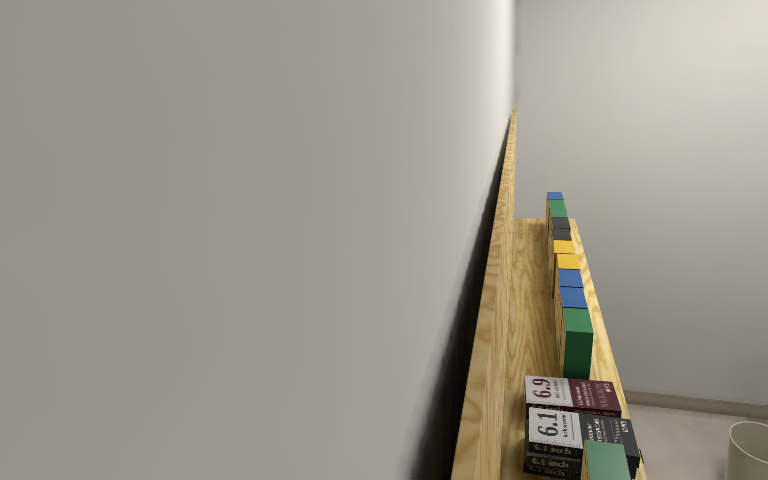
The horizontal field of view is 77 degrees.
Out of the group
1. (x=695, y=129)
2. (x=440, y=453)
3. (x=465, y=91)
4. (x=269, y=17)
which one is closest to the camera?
(x=269, y=17)

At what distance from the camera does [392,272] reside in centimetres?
29.9

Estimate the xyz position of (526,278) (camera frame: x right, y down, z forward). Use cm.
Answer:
(46.8, 12.6, 158.3)

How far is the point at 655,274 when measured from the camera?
8.149 ft

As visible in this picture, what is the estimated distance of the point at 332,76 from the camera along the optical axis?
200 millimetres

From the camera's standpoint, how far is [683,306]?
2.51 metres

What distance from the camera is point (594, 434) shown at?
0.85 meters

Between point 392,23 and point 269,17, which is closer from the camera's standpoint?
point 269,17

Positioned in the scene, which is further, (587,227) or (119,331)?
(587,227)

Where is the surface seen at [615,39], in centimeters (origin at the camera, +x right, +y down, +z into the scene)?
(103.1, -89.3, 214.7)

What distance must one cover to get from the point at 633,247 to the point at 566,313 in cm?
163.0

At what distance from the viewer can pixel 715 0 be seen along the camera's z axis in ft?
6.56

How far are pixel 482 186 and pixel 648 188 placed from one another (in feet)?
6.07

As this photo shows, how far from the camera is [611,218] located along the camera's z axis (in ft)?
8.01

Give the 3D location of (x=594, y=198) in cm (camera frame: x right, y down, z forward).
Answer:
(105.9, -20.9, 242.6)

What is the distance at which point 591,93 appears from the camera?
2254 mm

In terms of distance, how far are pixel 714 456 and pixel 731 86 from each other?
1.78m

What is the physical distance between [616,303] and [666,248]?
38.5 centimetres

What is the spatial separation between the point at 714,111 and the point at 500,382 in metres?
2.04

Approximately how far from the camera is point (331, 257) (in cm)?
20.5

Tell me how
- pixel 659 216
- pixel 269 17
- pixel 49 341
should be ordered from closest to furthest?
pixel 49 341 → pixel 269 17 → pixel 659 216

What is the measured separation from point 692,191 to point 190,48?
8.711ft

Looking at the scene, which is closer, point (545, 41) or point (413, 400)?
point (413, 400)
